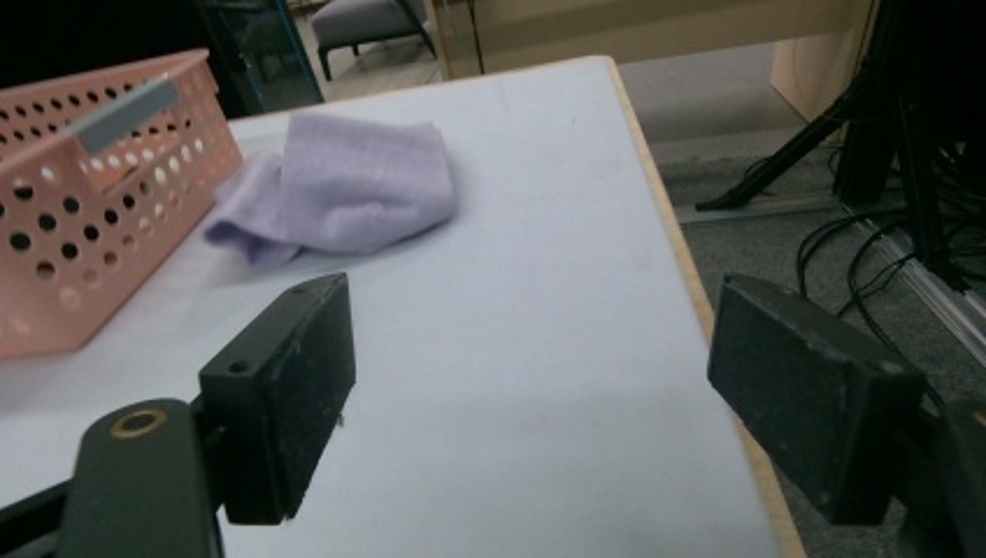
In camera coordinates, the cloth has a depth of 9.8 in.
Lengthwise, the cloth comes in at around 5.2 in.
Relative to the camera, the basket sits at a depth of 9.3 in.
